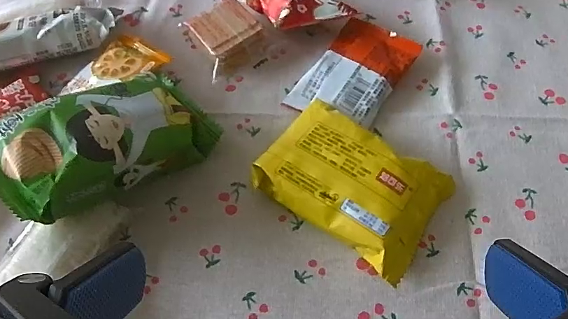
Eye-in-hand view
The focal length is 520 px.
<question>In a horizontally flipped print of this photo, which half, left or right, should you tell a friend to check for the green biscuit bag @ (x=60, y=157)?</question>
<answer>right</answer>
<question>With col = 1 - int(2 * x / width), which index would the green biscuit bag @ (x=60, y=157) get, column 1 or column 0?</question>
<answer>column 1</answer>
